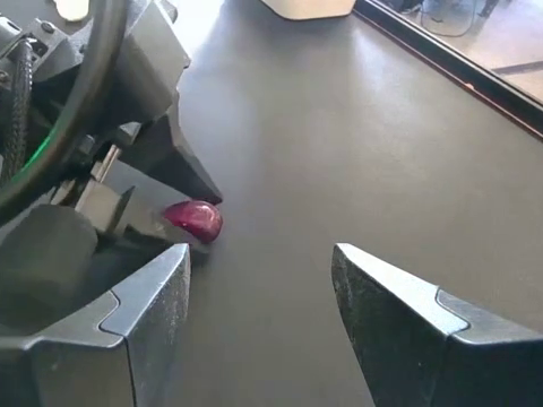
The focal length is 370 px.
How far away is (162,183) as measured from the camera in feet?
0.879

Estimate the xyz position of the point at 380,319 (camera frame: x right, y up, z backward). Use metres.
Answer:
(0.025, -0.027, -0.087)

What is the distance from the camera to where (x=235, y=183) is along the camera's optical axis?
0.926ft

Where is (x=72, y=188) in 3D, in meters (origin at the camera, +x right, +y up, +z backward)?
(-0.097, 0.008, -0.171)

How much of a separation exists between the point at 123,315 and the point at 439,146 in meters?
0.358

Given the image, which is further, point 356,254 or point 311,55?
point 311,55

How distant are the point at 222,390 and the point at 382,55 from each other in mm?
444

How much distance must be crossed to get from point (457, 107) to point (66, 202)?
1.327 ft

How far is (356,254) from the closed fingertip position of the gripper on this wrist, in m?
0.024

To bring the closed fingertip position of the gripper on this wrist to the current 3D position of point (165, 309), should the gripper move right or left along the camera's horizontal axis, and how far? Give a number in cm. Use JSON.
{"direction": "left", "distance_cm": 2.3}

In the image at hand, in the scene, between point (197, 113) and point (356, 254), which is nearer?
point (356, 254)

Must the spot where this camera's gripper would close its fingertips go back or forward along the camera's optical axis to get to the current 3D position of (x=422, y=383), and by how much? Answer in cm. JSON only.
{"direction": "back", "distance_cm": 3.6}

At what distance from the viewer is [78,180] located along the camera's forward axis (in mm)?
172

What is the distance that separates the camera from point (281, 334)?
208 millimetres

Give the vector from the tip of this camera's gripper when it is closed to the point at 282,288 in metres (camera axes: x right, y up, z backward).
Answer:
(0.006, -0.034, -0.118)

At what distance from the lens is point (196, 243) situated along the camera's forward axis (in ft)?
0.726

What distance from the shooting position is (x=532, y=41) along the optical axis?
3.016 metres

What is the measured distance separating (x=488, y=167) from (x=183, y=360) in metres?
0.313

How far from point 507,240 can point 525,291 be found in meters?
0.044

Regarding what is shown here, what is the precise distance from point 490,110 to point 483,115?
0.021 metres

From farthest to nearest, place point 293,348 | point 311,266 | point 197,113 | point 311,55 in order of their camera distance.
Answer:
point 311,55
point 197,113
point 311,266
point 293,348

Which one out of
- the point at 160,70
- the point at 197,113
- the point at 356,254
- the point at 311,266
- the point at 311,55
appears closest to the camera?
the point at 356,254

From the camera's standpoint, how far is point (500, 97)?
1.426 feet

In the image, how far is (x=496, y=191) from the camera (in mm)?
329

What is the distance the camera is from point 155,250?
20.6cm

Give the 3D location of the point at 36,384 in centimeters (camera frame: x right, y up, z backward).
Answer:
(-2.3, -1.8, -3.3)
